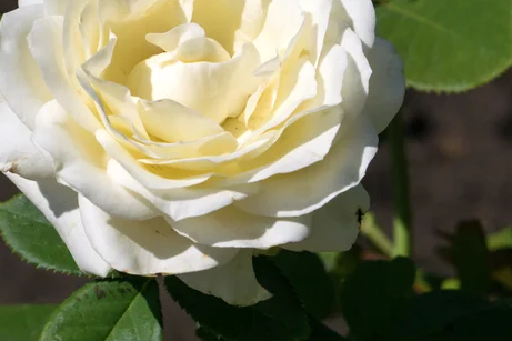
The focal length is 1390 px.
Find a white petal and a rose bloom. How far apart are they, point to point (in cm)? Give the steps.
White petal: at (146, 244), depth ≈ 29.7 cm
Rose bloom: at (191, 99), depth ≈ 30.3 cm
Offset across the image ≈ 3.2 cm
Depth offset = 30.3 - 29.7 = 0.6 cm
Total distance = sqrt(offset across the image^2 + depth offset^2) = sqrt(3.2^2 + 0.6^2) = 3.3 cm
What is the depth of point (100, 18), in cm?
30.5
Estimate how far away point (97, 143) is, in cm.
30.1
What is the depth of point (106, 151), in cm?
29.6
